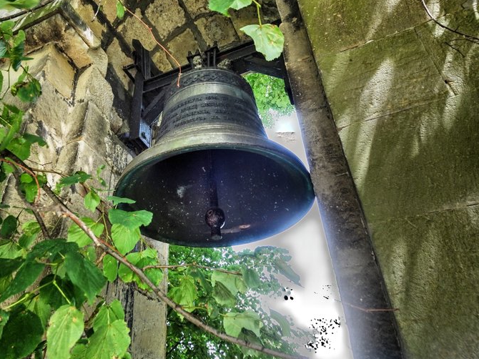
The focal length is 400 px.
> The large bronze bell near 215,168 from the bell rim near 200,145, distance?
37.6 centimetres.
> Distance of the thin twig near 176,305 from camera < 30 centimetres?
No.
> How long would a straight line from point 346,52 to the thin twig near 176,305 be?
73.7 centimetres.
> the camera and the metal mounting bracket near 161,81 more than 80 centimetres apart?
Yes.
